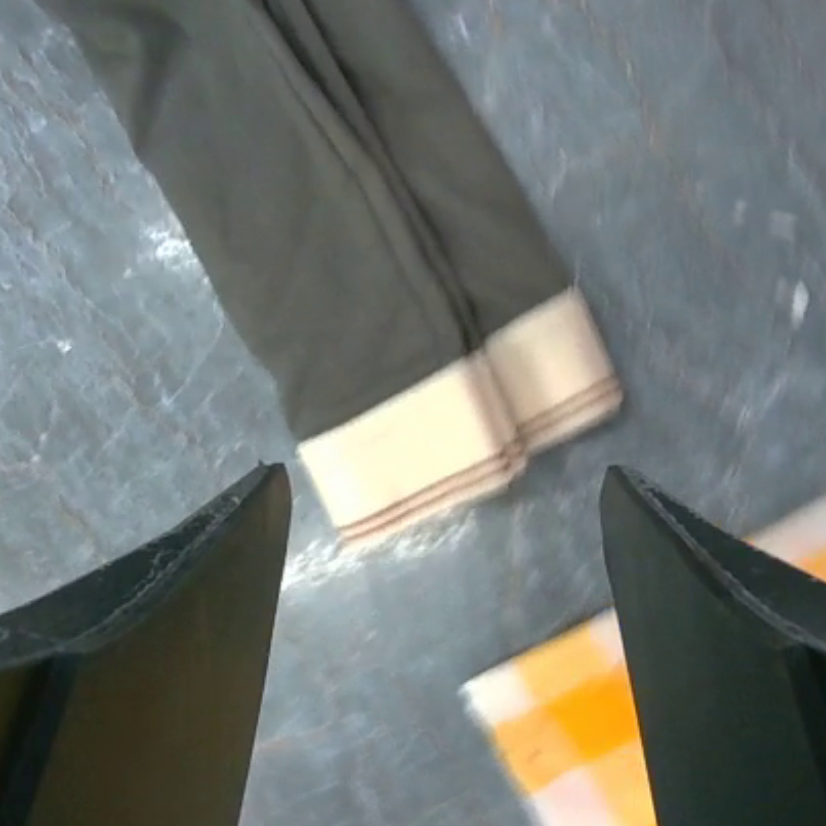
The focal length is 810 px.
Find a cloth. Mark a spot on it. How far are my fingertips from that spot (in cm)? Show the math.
Where the fingertips would meet: pixel (445, 491), depth ≈ 14.9 cm
Cloth: pixel (380, 259), depth ≈ 24.8 cm
Forward = object depth − fingertip depth = 24.8 − 14.9 = 9.9 cm
Right of the fingertips ≈ -2.1 cm
Down from the fingertips ≈ -5.8 cm
Distance = √(forward² + right² + down²) = √(9.9² + (-2.1)² + (-5.8)²) = 11.7 cm
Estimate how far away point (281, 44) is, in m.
0.249
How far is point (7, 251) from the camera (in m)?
0.268
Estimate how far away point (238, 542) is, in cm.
11.4
